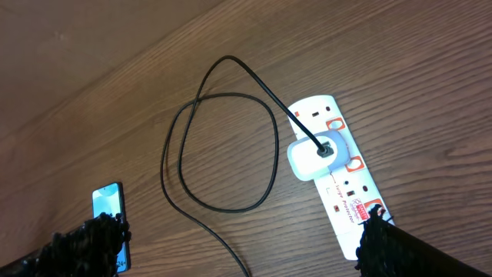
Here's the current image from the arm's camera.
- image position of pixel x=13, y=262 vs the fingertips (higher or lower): lower
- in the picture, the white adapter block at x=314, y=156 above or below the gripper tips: above
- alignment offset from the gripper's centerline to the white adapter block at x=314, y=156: right 8.1 centimetres, down 7.0 centimetres
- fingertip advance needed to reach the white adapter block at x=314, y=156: 18.3 centimetres
